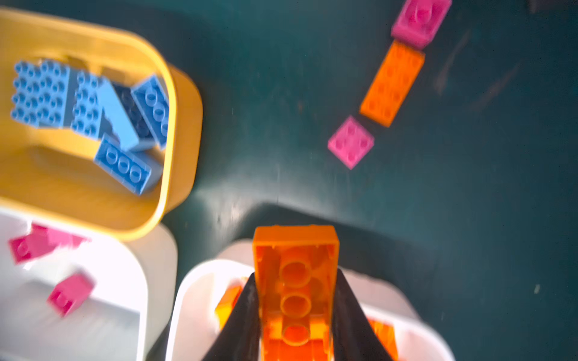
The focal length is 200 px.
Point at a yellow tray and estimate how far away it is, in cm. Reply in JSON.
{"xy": [55, 186], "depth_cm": 22.1}
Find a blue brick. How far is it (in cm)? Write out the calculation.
Position in the image: (133, 168)
Opposite edges: (117, 179), (134, 152)
Apparent span = sqrt((134 - 117)^2 + (179 - 152)^2) = 32 px
Actual span ≈ 3.5 cm
Distance from the camera = focal length * actual span / apparent span = 200 * 3.5 / 32 = 21.9 cm
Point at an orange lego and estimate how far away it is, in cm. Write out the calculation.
Position in the image: (400, 68)
Opposite edges: (376, 75), (408, 92)
Apparent span = sqrt((408 - 376)^2 + (92 - 75)^2) = 36 px
Actual span ≈ 3.3 cm
Distance from the camera = focal length * actual span / apparent span = 200 * 3.3 / 36 = 18.3 cm
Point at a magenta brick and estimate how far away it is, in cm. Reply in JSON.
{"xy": [422, 14], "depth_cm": 17.5}
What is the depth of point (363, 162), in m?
0.211
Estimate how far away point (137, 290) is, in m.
0.267
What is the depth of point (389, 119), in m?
0.194
